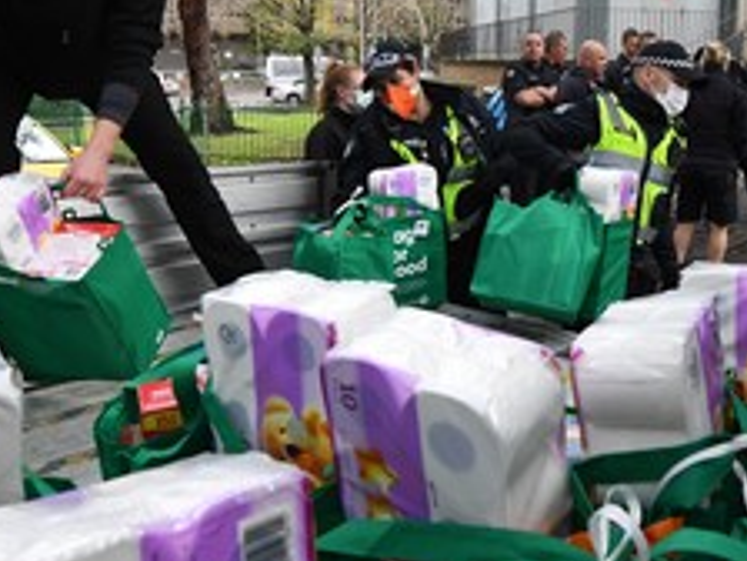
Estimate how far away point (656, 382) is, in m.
1.504
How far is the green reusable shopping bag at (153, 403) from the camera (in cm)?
184.9
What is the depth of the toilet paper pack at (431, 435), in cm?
125.9
